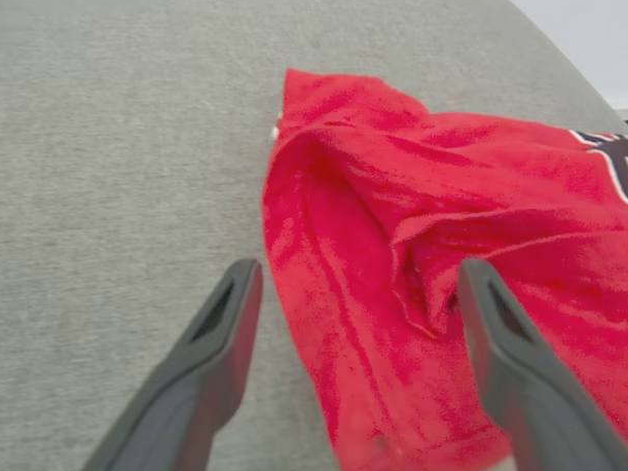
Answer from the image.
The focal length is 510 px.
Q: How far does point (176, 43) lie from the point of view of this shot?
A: about 274 millimetres
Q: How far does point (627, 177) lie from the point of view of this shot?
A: about 191 millimetres
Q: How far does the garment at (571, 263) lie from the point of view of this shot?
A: about 135 millimetres
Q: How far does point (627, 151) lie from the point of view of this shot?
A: about 209 millimetres
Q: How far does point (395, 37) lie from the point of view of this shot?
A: about 296 millimetres
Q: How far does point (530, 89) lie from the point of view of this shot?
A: about 272 millimetres
